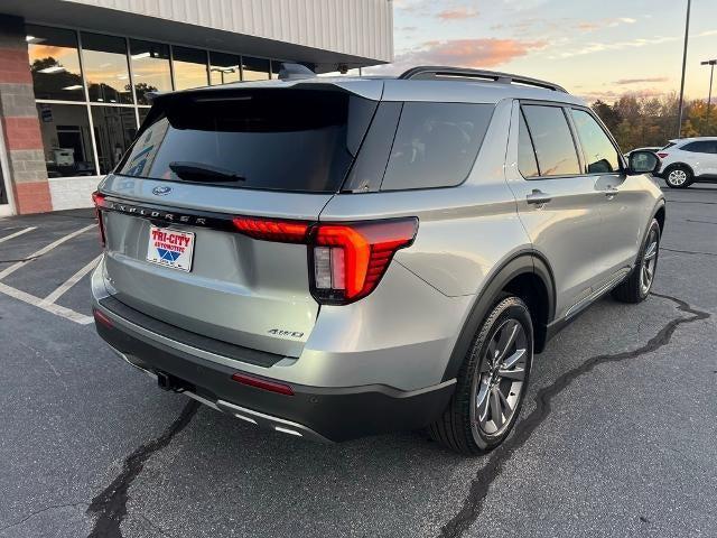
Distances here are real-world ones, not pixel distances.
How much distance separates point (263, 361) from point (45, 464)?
1.49m

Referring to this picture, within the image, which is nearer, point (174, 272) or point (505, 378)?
point (174, 272)

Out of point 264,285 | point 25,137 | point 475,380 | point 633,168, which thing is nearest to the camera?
point 264,285

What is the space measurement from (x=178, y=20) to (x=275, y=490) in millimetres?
11894

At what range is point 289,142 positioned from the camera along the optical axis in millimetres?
2205

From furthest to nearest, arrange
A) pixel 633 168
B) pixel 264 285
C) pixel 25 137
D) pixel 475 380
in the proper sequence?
pixel 25 137, pixel 633 168, pixel 475 380, pixel 264 285

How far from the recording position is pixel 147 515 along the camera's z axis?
235 centimetres

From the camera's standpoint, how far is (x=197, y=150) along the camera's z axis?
249 cm

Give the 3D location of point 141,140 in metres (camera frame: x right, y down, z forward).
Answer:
(-1.18, -0.70, 2.94)

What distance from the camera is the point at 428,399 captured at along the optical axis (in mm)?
2273

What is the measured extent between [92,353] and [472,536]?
3.14 m

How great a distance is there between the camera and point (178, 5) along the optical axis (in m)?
11.8

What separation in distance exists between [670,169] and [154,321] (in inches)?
816

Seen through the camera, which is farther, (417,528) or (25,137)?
(25,137)

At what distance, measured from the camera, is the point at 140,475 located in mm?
2619

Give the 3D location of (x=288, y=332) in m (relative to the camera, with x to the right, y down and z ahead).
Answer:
(-0.26, 0.24, 2.04)

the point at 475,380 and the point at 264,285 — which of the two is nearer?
the point at 264,285

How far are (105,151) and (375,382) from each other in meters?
13.4

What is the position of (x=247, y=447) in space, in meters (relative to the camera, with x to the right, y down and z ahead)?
(-0.58, 0.93, 2.83)

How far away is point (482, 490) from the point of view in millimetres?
2492

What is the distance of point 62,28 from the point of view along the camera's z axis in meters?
12.2

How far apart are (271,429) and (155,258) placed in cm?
95

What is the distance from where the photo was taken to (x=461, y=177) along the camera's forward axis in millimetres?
2449
